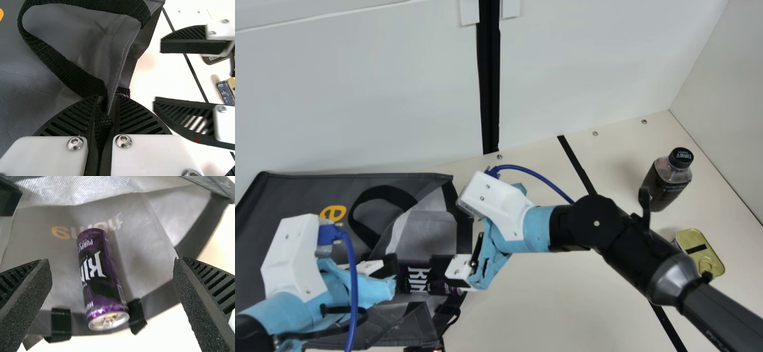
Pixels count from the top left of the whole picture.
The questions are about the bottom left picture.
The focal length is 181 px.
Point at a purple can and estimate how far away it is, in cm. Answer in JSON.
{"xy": [101, 279], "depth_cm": 23.9}
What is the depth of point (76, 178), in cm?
14.5
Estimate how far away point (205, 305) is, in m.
0.072
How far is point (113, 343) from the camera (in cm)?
27.0
